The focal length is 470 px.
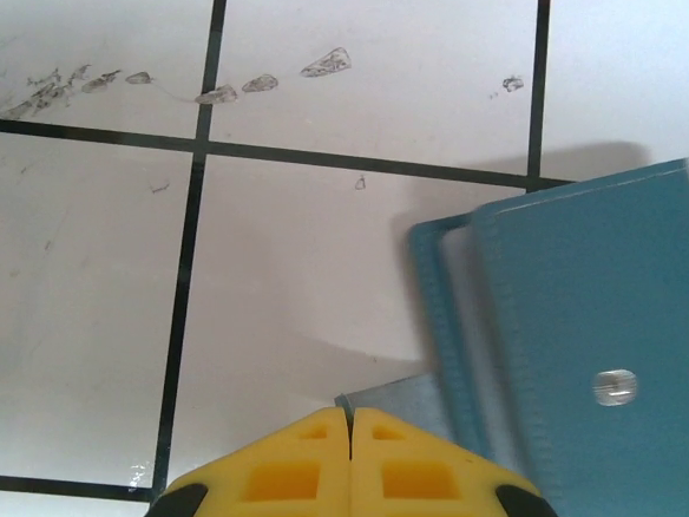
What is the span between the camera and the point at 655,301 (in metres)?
0.12

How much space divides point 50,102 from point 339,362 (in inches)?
4.47

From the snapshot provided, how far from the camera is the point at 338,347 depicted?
0.13 m

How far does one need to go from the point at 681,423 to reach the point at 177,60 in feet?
0.57

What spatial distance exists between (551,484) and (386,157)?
3.94 inches

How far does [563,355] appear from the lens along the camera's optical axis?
0.12 m

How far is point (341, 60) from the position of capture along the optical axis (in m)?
0.14

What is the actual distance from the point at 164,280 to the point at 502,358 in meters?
0.10

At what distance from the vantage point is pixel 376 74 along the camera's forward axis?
0.14 meters

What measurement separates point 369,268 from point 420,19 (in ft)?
0.26

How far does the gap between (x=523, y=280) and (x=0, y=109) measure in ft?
0.51

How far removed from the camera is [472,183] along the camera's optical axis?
5.48 inches

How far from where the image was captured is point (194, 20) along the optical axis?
14.0cm

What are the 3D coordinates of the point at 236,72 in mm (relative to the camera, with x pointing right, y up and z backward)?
(-32, 55, -139)

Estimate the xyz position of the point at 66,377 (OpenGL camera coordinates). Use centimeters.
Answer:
(-7.8, -3.3, -12.9)

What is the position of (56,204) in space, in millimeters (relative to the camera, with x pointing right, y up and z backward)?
(-83, 15, -133)

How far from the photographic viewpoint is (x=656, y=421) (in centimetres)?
12.2

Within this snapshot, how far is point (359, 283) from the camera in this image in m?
0.14
